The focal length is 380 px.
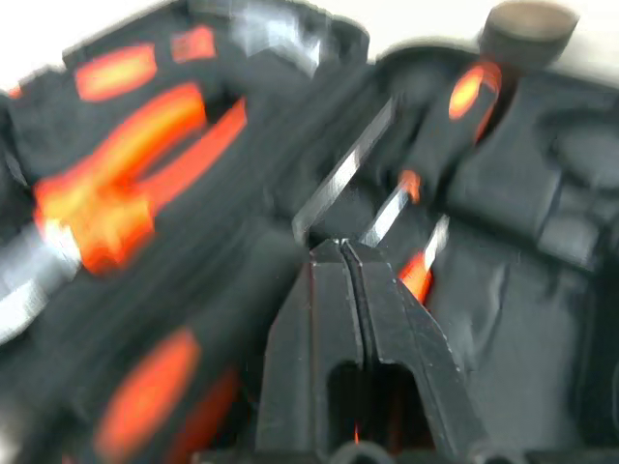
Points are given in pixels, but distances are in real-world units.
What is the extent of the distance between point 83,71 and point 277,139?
10.9 cm

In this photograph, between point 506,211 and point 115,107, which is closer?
point 506,211

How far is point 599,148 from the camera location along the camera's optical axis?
0.497 feet

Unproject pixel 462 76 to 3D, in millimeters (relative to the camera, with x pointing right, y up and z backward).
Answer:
(73, 74, -179)

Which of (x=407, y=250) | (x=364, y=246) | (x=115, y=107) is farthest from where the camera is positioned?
(x=115, y=107)

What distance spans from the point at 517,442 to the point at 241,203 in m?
0.105

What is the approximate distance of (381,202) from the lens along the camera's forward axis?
0.456 feet

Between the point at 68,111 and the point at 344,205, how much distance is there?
0.127 meters

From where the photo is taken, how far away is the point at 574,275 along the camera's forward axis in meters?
0.126

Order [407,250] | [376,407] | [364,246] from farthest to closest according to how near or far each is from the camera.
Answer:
[407,250], [364,246], [376,407]

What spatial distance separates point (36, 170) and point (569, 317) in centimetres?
19.7

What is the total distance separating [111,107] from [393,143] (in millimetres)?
121

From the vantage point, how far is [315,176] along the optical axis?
142 millimetres

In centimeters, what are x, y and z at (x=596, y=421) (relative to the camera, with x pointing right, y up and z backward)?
(7.6, -5.0, -10.0)

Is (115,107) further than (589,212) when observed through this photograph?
Yes

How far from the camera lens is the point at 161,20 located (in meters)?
0.218

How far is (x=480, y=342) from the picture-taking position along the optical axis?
0.351ft

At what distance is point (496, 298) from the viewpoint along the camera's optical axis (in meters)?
0.114

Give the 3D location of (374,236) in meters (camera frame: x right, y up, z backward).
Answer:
(0.021, -0.001, -0.123)

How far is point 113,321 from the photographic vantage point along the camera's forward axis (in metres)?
0.104

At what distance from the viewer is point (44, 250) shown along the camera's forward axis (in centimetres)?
11.9

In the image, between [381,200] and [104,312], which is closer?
[104,312]

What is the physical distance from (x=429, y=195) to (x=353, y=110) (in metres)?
0.052
